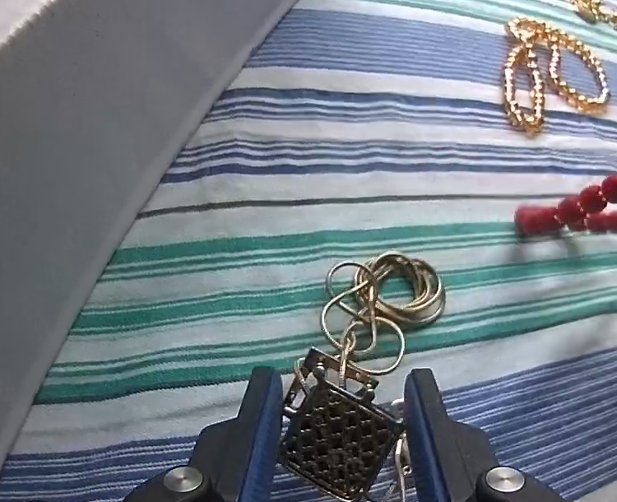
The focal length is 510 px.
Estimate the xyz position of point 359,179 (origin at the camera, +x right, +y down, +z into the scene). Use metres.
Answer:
(0.020, -0.028, 0.200)

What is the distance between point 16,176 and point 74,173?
0.082 feet

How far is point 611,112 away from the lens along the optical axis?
10.80 inches

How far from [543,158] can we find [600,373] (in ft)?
0.366

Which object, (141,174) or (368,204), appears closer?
(141,174)

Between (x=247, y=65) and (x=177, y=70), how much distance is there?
75mm

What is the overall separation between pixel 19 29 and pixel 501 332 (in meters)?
0.175

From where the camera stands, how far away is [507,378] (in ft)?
0.548

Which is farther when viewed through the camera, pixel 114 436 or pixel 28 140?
pixel 114 436

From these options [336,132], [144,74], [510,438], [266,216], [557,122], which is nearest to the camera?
[144,74]

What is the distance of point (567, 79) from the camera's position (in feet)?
0.925

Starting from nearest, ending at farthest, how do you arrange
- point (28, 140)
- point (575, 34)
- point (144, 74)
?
point (28, 140) < point (144, 74) < point (575, 34)

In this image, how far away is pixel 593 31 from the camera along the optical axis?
33.3 cm

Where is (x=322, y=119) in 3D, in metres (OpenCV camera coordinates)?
(0.006, -0.056, 0.213)

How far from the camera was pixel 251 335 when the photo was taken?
15.8 centimetres

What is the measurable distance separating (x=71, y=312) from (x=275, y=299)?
2.61 inches

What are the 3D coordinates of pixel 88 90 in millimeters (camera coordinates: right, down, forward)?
(-51, -36, 105)

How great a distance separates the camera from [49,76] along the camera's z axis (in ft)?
0.286

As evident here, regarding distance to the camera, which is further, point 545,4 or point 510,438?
point 545,4

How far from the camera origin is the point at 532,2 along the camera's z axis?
12.93 inches

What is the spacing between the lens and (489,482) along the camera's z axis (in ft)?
0.252

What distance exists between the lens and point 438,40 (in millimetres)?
267

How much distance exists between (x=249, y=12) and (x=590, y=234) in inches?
7.17
